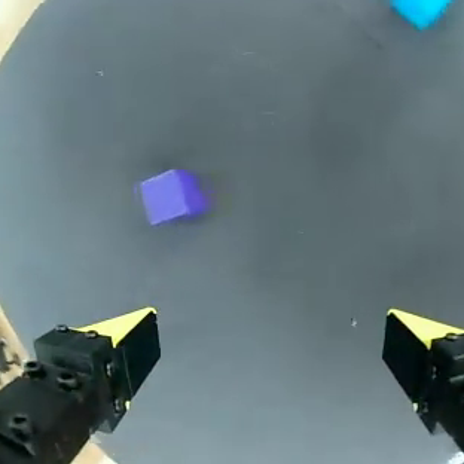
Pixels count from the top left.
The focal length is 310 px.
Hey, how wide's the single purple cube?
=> The physical width of the single purple cube comes out to 0.041 m.
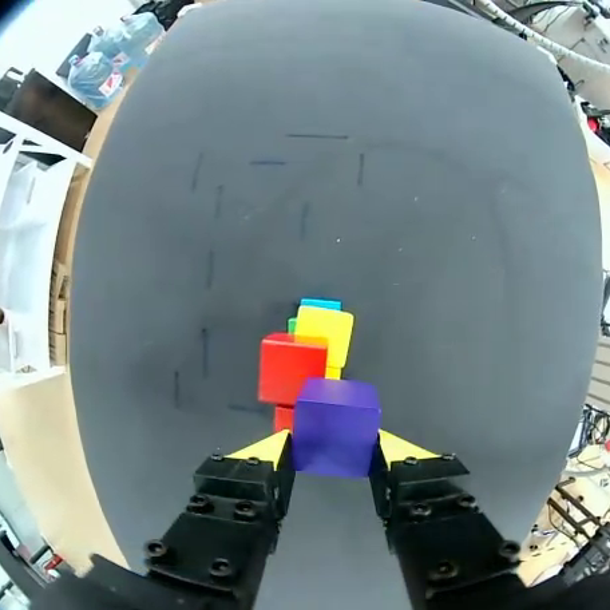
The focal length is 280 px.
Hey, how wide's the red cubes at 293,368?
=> The physical width of the red cubes at 293,368 comes out to 0.030 m.
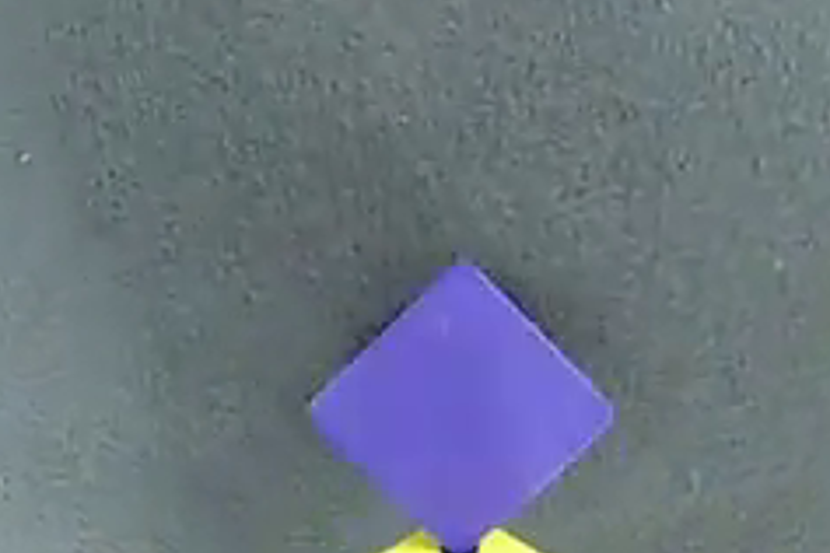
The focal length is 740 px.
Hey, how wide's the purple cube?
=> The physical width of the purple cube comes out to 0.031 m.
